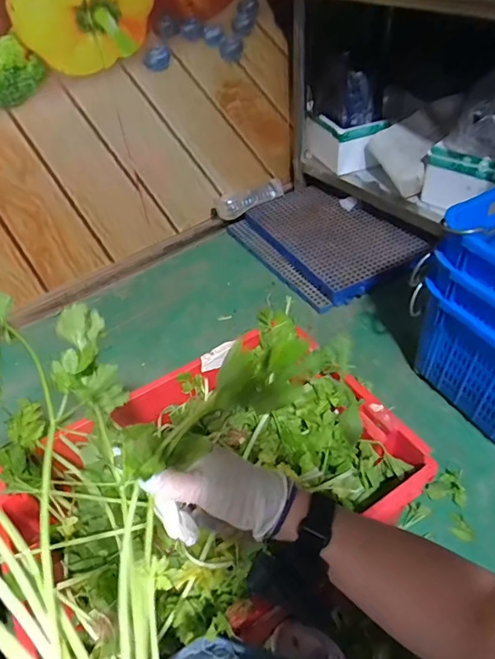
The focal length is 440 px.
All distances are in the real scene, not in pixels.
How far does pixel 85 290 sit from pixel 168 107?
2.235 ft

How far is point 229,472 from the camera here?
1.296ft

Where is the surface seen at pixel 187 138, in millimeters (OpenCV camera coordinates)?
(-212, -670, 1542)

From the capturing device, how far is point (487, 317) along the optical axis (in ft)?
2.832

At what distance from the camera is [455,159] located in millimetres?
1329

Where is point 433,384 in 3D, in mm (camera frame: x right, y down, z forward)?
(481, 143, 1139)

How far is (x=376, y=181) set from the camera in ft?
5.277

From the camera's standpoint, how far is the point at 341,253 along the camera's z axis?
154.0 cm

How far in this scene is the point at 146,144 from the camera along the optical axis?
1.505 metres

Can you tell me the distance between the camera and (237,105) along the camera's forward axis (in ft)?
5.140

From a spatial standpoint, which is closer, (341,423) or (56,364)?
(341,423)

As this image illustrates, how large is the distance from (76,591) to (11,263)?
107.4 cm

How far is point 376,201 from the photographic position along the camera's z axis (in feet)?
5.321

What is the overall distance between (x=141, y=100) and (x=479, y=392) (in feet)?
4.301

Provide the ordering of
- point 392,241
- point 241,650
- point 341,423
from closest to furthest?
point 241,650
point 341,423
point 392,241

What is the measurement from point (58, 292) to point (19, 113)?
0.557 metres

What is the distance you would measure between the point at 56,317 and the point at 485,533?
4.239 feet

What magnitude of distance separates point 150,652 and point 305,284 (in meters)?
1.219

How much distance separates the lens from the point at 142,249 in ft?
5.284

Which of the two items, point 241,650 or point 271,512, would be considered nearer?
point 271,512

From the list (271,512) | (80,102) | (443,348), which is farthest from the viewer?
(80,102)

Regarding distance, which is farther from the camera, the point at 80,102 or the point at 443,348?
the point at 80,102

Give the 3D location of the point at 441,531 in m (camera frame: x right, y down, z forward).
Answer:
(0.388, 0.404, 0.882)
